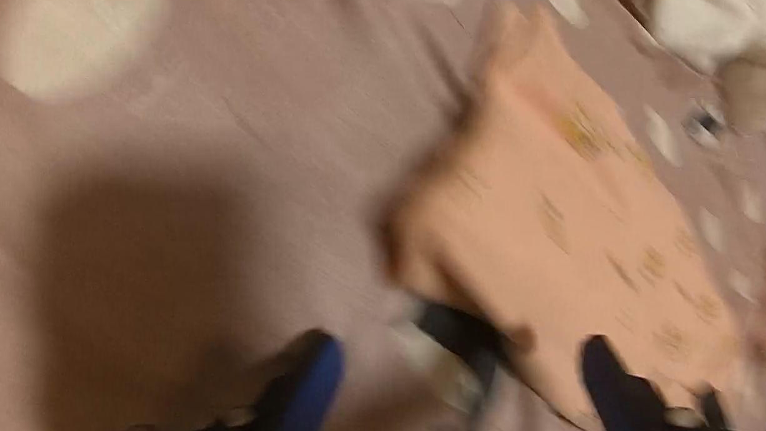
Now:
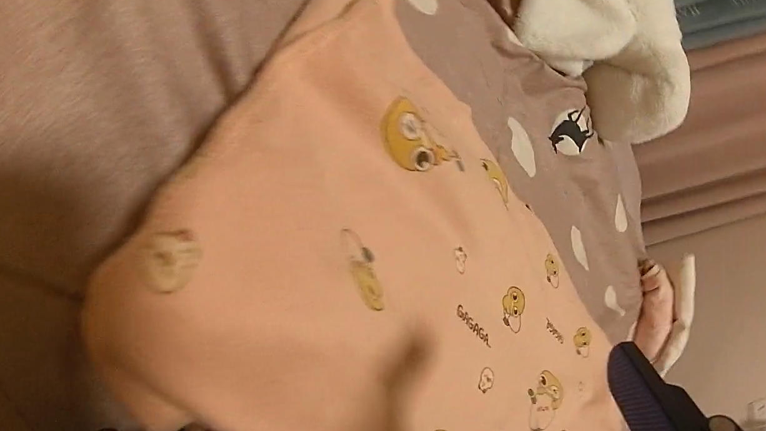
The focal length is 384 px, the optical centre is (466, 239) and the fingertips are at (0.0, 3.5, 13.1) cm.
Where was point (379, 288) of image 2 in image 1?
[567, 238]
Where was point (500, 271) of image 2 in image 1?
[645, 238]
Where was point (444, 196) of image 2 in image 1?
[606, 176]
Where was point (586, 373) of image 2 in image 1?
[711, 340]
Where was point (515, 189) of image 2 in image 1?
[658, 175]
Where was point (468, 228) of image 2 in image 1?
[623, 203]
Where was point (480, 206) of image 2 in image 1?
[631, 186]
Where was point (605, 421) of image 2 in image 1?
[727, 384]
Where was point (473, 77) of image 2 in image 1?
[621, 77]
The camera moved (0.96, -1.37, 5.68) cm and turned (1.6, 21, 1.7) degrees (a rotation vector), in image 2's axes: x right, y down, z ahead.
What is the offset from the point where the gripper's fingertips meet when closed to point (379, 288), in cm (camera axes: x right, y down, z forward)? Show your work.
In image 1: (567, 238)
Lens distortion: too large to triangulate
Depth by eye ≈ 12.5 cm
Right of the camera = (x − centre x) × depth ÷ focal length = (379 − 466) × 12.5 ÷ 384 = -2.8 cm
Down from the camera = (y − centre y) × depth ÷ focal length = (288 − 239) × 12.5 ÷ 384 = 1.6 cm
From the fingertips = (right, down, depth) − fingertips = (-2.8, 1.6, 12.5) − (0.0, 3.5, 13.1) = (-2.8, -1.9, -0.6) cm
Would closing now pinch that exact spot? no
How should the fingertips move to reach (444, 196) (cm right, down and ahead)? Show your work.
In image 1: (606, 176)
Lens distortion: too large to triangulate
Depth by eye ≈ 16.9 cm
Right of the camera = (x − centre x) × depth ÷ focal length = (444 − 466) × 16.9 ÷ 384 = -1.0 cm
Down from the camera = (y − centre y) × depth ÷ focal length = (196 − 239) × 16.9 ÷ 384 = -1.9 cm
From the fingertips = (right, down, depth) − fingertips = (-1.0, -1.9, 16.9) − (0.0, 3.5, 13.1) = (-1.0, -5.4, 3.8) cm
Would closing now pinch that exact spot? no
